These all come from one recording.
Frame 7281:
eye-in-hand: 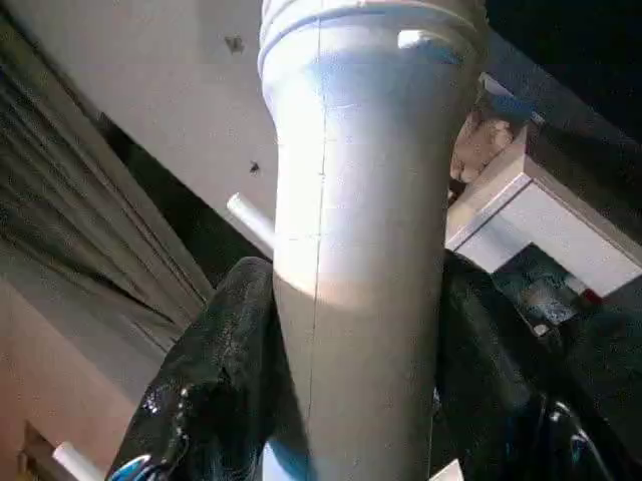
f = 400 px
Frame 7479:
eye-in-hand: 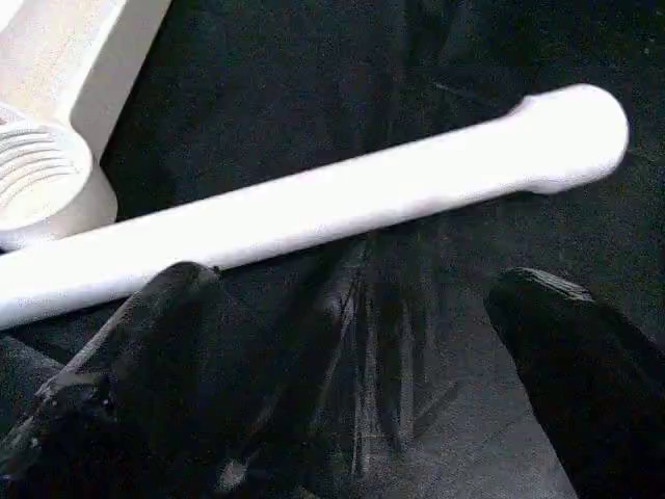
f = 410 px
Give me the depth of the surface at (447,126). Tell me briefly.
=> Depth: 0.232 meters.
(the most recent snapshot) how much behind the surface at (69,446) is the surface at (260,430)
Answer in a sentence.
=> The surface at (260,430) is farther by 0.098 meters.
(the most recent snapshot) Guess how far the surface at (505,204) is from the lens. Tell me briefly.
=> Approximately 0.206 meters.
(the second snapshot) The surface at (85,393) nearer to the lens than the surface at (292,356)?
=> Yes.
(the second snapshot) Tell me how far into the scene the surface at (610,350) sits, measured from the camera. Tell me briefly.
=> Around 0.066 meters.
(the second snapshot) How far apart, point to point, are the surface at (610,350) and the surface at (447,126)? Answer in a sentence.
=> The distance is about 0.188 meters.
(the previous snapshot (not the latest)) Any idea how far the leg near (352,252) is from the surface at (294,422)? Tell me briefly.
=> Around 0.038 meters.
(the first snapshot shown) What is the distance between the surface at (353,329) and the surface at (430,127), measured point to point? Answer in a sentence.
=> It comes to 0.044 meters.
